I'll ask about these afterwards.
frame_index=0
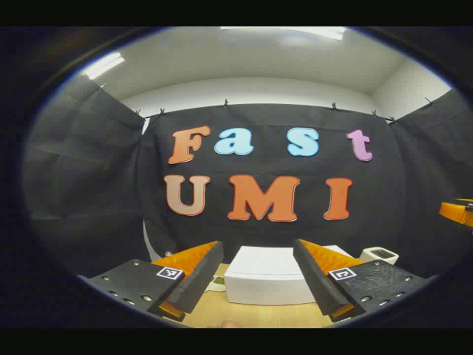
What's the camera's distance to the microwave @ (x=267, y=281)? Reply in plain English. The camera is 0.38 meters from the microwave @ (x=267, y=281).
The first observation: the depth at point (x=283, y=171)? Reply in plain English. Around 0.87 meters.
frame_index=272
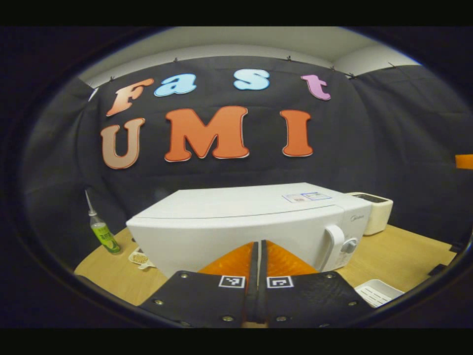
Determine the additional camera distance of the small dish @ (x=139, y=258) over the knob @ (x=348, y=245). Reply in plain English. It's 0.19 meters deeper.
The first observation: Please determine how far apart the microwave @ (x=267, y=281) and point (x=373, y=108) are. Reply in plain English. Looks like 2.30 meters.
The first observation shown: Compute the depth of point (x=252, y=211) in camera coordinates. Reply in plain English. I'd estimate 0.88 meters.
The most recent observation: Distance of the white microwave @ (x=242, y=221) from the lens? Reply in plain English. Roughly 0.19 meters.
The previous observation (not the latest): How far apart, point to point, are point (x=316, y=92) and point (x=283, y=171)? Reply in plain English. I'd say 1.29 meters.
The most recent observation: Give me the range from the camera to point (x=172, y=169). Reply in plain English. Roughly 0.72 meters.
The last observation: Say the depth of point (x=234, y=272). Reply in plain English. 0.09 meters from the camera.
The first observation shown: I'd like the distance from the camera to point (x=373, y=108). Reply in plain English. 1.23 meters or so.
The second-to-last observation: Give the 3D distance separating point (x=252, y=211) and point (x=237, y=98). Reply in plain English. My estimate is 1.26 meters.
